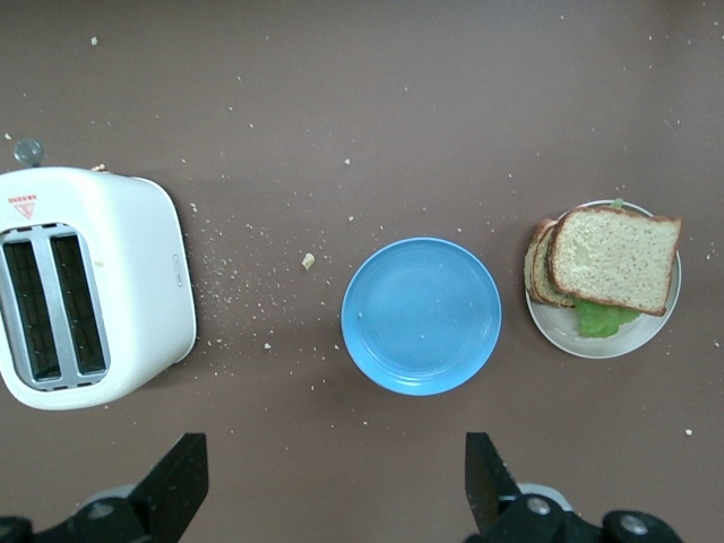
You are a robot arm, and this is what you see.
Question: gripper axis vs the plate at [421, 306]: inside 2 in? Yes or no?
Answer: No

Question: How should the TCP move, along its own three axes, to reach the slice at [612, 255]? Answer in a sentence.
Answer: The hand-frame displacement from the fingertips to the slice at [612, 255] is 11.4 in right, 2.2 in up and 13.2 in forward.

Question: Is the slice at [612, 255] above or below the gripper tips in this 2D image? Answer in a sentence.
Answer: The slice at [612, 255] appears above the gripper tips in the 2D image.

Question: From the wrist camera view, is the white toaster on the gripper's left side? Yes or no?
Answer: Yes

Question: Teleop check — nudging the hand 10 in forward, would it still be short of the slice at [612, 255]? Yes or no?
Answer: Yes

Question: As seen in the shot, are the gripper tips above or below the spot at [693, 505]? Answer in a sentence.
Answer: The gripper tips appear above the spot at [693, 505] in the shot.

